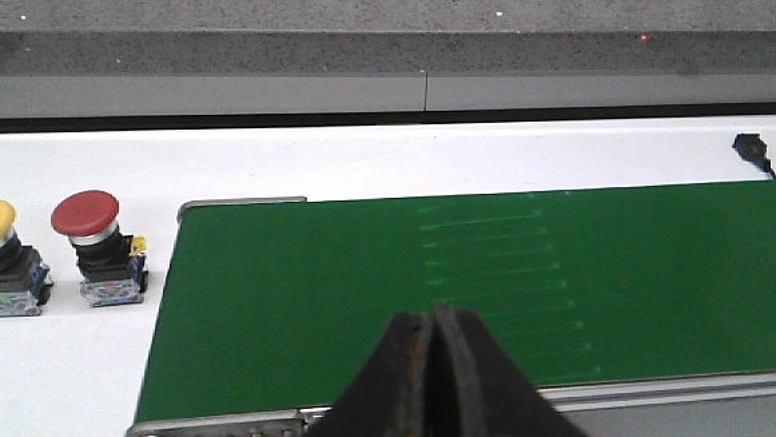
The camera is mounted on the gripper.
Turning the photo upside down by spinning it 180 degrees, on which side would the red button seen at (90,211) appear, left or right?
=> right
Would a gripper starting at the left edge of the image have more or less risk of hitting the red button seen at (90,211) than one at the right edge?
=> more
